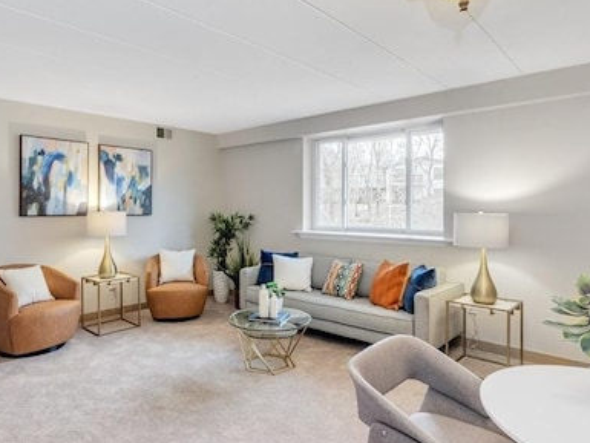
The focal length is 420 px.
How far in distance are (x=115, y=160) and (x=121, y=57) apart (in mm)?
2338

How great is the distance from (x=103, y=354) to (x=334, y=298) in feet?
7.49

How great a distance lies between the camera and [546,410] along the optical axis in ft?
4.54

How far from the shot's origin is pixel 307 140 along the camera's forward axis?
5.40 metres

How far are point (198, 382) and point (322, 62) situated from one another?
264 centimetres

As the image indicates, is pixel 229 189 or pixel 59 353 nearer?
pixel 59 353

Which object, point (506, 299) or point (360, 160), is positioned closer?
point (506, 299)

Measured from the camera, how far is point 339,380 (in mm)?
3367

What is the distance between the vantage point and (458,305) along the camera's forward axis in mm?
3791

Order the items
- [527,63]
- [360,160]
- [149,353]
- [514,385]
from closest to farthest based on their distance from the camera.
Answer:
1. [514,385]
2. [527,63]
3. [149,353]
4. [360,160]

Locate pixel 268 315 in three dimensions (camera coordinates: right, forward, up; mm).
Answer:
(-226, 3568, -778)

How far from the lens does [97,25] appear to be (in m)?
2.39

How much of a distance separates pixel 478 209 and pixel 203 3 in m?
3.08

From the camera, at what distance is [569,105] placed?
11.6ft

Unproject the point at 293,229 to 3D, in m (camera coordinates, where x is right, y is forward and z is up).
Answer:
(-0.03, 5.53, -0.09)

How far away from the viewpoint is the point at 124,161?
5115 millimetres

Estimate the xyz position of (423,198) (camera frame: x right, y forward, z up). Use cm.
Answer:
(136, 453, 25)

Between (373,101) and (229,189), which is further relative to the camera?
(229,189)

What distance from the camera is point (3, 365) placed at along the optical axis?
139 inches

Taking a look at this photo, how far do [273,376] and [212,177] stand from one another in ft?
11.8

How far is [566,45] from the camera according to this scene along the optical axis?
290 cm

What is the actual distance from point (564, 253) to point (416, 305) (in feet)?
4.24

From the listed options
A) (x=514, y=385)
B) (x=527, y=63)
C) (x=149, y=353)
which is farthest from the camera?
(x=149, y=353)
